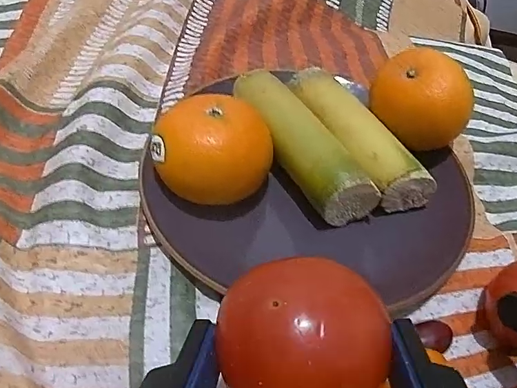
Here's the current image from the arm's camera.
**Question:** Cropping in from just one edge, from which edge, top or bottom, would the small orange seen at x=209, y=145 survive longer than the red tomato seen at x=302, y=329?
**Answer:** bottom

**Question:** Which has fewer pixel columns between it and the image's right edge: the small orange seen at x=209, y=145 or the red tomato seen at x=302, y=329?
**Answer:** the red tomato

**Question:** Seen from the camera, does reaching the small orange seen at x=209, y=145 from its right put the hand between the red tomato seen at x=302, y=329 and the small orange seen at x=209, y=145?
**Answer:** yes

**Question:** Which way should the wrist camera pan, right or left, to bring the dark purple plate seen at x=405, y=254 to the middle of the image?
**Answer:** right

